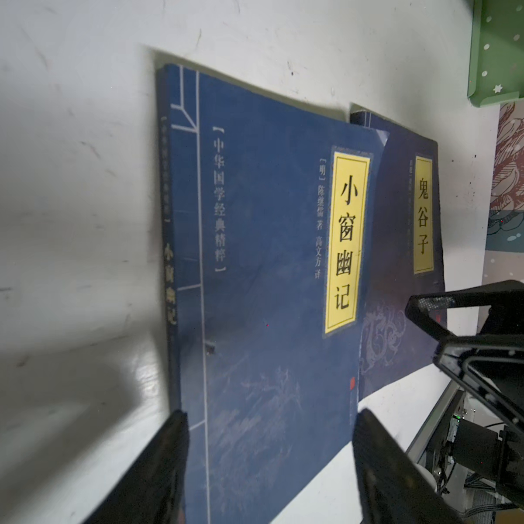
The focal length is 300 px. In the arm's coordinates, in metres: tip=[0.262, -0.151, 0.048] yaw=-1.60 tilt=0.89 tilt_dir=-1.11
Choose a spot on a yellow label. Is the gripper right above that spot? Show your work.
Yellow label: at (352, 166)
Going straight down, the gripper lands at: (213, 392)
Gap right in the picture ≈ 0.084 m
Gap up in the picture ≈ 0.090 m
Picture right, in the arm's axes = (cos(yaw), sin(yaw)) = (cos(-1.60), sin(-1.60)) = (-0.029, -1.000)
Picture up, in the arm's axes = (-sin(yaw), cos(yaw)) = (1.000, -0.029)
Move = gap right × picture right + gap up × picture up = 0.084 × (-0.029, -1.000) + 0.090 × (1.000, -0.029) = (0.088, -0.087) m
Goal = tip + move = (0.262, -0.151) + (0.088, -0.087) = (0.350, -0.238) m
Distance to move = √(0.088² + (-0.087)²) = 0.124 m
Lined up (within 0.02 m)? 0.124 ≥ 0.02, so no
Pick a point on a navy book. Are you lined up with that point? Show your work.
Navy book: at (270, 170)
Going straight down, the gripper lands at: (213, 392)
Gap right in the picture ≈ 0.027 m
Gap up in the picture ≈ 0.082 m
Picture right, in the arm's axes = (cos(yaw), sin(yaw)) = (cos(-1.60), sin(-1.60)) = (-0.029, -1.000)
Picture up, in the arm's axes = (-sin(yaw), cos(yaw)) = (1.000, -0.029)
Move = gap right × picture right + gap up × picture up = 0.027 × (-0.029, -1.000) + 0.082 × (1.000, -0.029) = (0.081, -0.029) m
Goal = tip + move = (0.262, -0.151) + (0.081, -0.029) = (0.343, -0.180) m
Distance to move = √(0.081² + (-0.029)²) = 0.086 m
Lined up (within 0.02 m)? 0.086 ≥ 0.02, so no
